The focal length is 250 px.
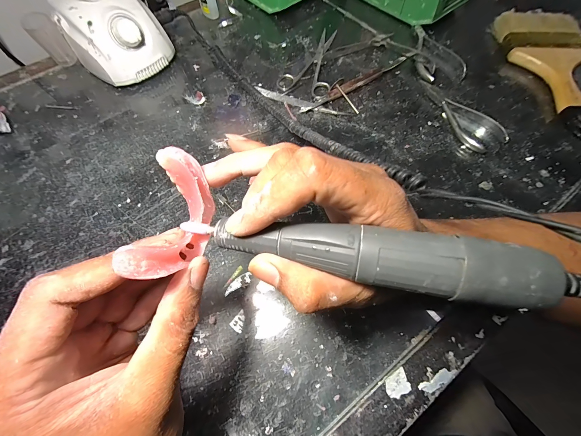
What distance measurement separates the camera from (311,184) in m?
0.099

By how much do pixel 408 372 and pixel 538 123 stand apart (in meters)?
0.329

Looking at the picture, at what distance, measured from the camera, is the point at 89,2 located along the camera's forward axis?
0.298 meters

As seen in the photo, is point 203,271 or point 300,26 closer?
point 203,271

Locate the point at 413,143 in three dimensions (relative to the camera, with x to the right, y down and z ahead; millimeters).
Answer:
(143, -86, 295)

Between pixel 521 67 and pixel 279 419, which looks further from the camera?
pixel 521 67

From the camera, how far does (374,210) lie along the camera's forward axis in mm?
113

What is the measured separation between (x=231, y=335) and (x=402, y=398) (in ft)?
0.466

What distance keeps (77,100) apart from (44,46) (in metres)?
0.063

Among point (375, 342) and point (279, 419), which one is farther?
point (375, 342)

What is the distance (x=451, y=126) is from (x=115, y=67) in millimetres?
421

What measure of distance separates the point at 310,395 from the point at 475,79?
1.382 ft

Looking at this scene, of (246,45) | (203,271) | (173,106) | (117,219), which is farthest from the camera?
(246,45)

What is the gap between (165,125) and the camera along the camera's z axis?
31.9cm

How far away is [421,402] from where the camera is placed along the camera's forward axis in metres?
0.192

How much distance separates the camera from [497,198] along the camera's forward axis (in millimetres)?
264

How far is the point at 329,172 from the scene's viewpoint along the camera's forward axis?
0.326ft

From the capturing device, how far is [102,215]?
0.266 metres

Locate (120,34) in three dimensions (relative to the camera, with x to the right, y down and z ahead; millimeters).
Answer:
(-200, -216, 300)

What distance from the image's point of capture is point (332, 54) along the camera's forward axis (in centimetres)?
36.4

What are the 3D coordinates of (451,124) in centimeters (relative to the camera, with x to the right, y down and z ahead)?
(19.1, -11.0, 30.0)

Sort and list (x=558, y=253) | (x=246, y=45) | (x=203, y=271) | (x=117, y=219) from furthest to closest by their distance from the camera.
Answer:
(x=246, y=45), (x=117, y=219), (x=558, y=253), (x=203, y=271)

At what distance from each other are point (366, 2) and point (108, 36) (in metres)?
0.393
